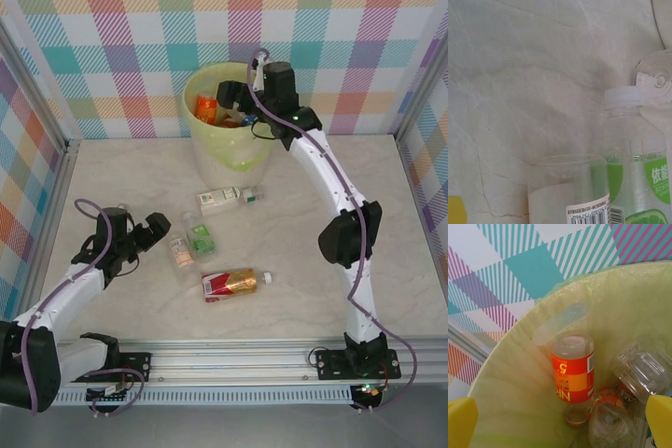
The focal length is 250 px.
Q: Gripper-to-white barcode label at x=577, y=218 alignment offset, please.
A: 0.006 meters to the left, 0.050 meters down
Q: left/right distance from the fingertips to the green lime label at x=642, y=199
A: 0.044 meters to the right
